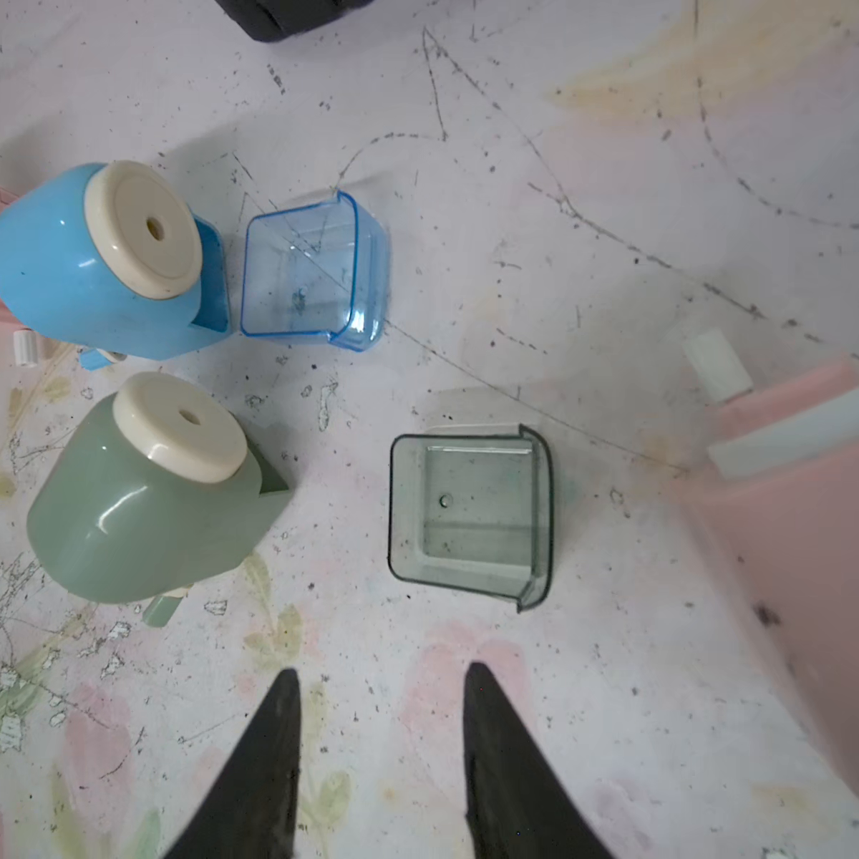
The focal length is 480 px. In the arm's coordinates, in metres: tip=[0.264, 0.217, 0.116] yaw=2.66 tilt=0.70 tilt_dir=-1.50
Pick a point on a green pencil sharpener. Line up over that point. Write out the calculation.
Green pencil sharpener: at (143, 497)
Spot straight below the gripper: (485, 592)
Gap right in the picture: about -0.095 m
Gap up in the picture: about 0.033 m
Picture right, in the arm's axes = (cos(yaw), sin(yaw)) = (cos(2.66), sin(2.66)) = (-0.886, 0.463)
Picture up, in the arm's axes = (-sin(yaw), cos(yaw)) = (-0.463, -0.886)
Move = gap right * picture right + gap up * picture up = -0.095 * (-0.886, 0.463) + 0.033 * (-0.463, -0.886) = (0.069, -0.073) m
New position = tip + move = (0.264, 0.217) + (0.069, -0.073) = (0.333, 0.144) m
Distance to move = sqrt(0.069^2 + (-0.073)^2) = 0.100 m
Already lined up (within 0.02 m)? 0.100 >= 0.02, so no
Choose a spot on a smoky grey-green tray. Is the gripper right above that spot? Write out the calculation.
Smoky grey-green tray: at (469, 513)
Spot straight below the gripper: (485, 592)
Gap right in the picture: about -0.005 m
Gap up in the picture: about 0.028 m
Picture right, in the arm's axes = (cos(yaw), sin(yaw)) = (cos(2.66), sin(2.66)) = (-0.886, 0.463)
Picture up, in the arm's axes = (-sin(yaw), cos(yaw)) = (-0.463, -0.886)
Move = gap right * picture right + gap up * picture up = -0.005 * (-0.886, 0.463) + 0.028 * (-0.463, -0.886) = (-0.009, -0.027) m
New position = tip + move = (0.264, 0.217) + (-0.009, -0.027) = (0.255, 0.190) m
Distance to move = sqrt((-0.009)^2 + (-0.027)^2) = 0.028 m
Lined up (within 0.02 m)? 0.028 >= 0.02, so no
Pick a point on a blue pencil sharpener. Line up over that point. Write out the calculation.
Blue pencil sharpener: at (98, 269)
Spot straight below the gripper: (485, 592)
Gap right in the picture: about -0.123 m
Gap up in the picture: about 0.110 m
Picture right, in the arm's axes = (cos(yaw), sin(yaw)) = (cos(2.66), sin(2.66)) = (-0.886, 0.463)
Picture up, in the arm's axes = (-sin(yaw), cos(yaw)) = (-0.463, -0.886)
Move = gap right * picture right + gap up * picture up = -0.123 * (-0.886, 0.463) + 0.110 * (-0.463, -0.886) = (0.058, -0.154) m
New position = tip + move = (0.264, 0.217) + (0.058, -0.154) = (0.322, 0.063) m
Distance to move = sqrt(0.058^2 + (-0.154)^2) = 0.165 m
Already lined up (within 0.02 m)? 0.165 >= 0.02, so no
